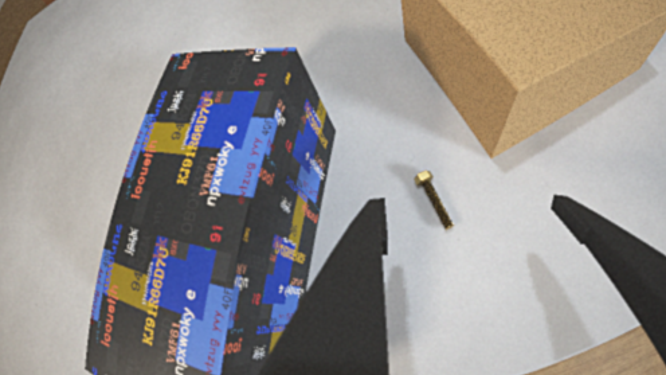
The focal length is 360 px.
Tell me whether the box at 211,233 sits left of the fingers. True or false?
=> True.
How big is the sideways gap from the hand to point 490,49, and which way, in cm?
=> 1.6 cm right.
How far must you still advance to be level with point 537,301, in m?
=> About 0.019 m.
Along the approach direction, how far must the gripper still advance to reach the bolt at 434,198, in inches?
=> About 2.4 in.
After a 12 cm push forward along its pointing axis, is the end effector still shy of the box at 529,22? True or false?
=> False.
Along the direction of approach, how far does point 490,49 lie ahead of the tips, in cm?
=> About 4.4 cm.
